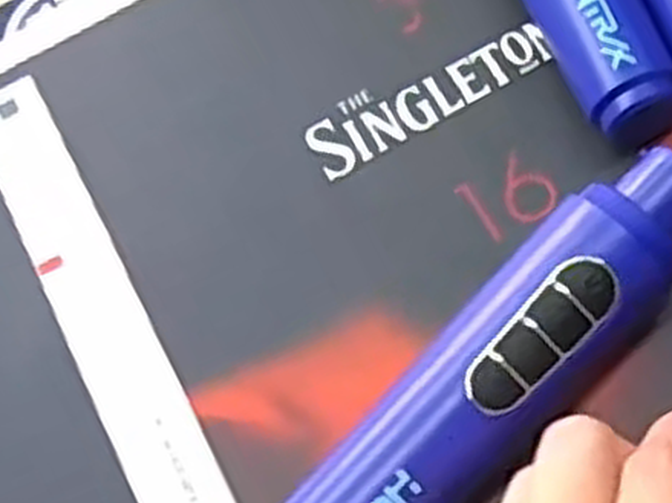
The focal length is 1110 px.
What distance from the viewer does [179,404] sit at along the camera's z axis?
0.358 m

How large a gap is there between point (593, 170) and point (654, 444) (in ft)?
0.385

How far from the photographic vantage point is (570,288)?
29.7cm

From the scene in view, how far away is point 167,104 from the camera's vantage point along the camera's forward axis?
0.399 metres

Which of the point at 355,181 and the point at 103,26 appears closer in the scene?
the point at 355,181

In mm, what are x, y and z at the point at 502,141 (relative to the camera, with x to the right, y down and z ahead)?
(54, -36, 361)

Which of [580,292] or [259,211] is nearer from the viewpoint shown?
[580,292]

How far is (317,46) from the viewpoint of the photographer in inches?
15.50

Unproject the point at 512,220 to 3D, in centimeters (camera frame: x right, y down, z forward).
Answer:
(5.5, -1.0, 34.9)

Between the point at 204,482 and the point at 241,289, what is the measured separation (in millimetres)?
59

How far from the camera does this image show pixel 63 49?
421 millimetres

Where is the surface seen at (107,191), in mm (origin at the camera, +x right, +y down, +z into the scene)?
(-71, -20, 392)

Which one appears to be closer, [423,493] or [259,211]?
[423,493]

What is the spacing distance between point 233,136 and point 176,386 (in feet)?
0.277

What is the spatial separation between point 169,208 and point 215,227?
17mm

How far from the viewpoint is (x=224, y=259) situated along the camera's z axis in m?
0.373

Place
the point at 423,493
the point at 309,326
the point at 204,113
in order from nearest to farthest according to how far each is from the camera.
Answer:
1. the point at 423,493
2. the point at 309,326
3. the point at 204,113

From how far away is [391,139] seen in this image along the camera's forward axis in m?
0.373

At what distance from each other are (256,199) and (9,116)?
0.094 metres

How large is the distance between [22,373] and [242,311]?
2.64 inches

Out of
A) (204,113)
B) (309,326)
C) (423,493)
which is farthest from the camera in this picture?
(204,113)

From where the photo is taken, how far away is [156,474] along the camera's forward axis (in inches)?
13.79

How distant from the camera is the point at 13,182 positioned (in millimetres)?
402
